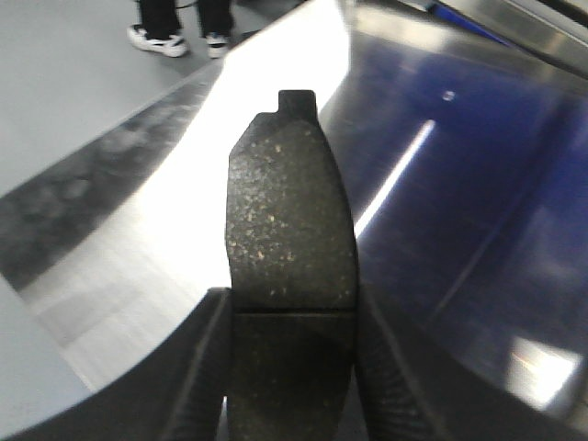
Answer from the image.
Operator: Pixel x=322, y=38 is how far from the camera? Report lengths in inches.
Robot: The depth is 22.0 inches.
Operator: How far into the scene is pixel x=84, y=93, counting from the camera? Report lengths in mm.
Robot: Looks like 1710 millimeters.
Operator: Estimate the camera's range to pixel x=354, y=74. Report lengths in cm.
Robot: I'd estimate 51.8 centimeters.
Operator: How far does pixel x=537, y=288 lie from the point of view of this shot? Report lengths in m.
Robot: Maybe 0.354 meters.
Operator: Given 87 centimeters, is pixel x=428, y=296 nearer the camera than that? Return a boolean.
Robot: true
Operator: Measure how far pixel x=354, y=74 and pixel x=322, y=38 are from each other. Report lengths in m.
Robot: Somewhere around 0.077 meters.
